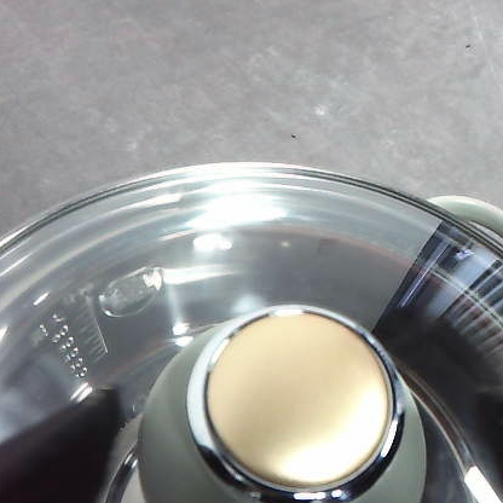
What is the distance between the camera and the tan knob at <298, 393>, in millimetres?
approx. 117 millimetres
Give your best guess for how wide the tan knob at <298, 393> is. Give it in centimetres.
approx. 3.9 centimetres
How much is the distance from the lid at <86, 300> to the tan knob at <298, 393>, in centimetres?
approx. 10.8 centimetres
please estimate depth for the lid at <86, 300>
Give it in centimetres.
approx. 19.3 centimetres
